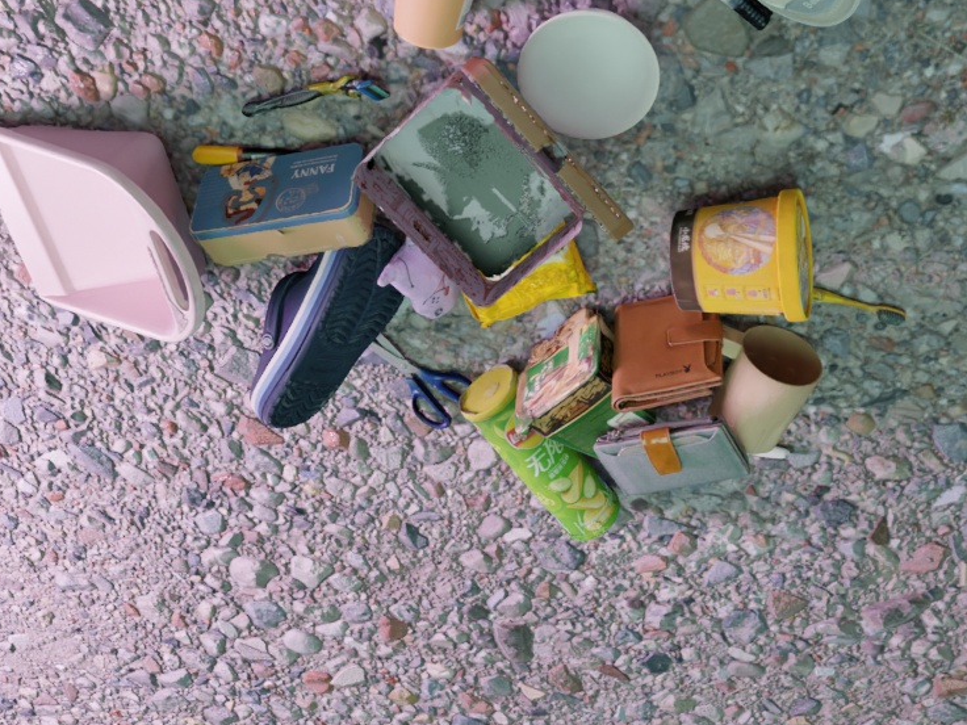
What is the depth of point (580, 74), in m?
0.989
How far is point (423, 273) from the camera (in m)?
1.151
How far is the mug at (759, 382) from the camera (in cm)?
119.5
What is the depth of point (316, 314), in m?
1.162
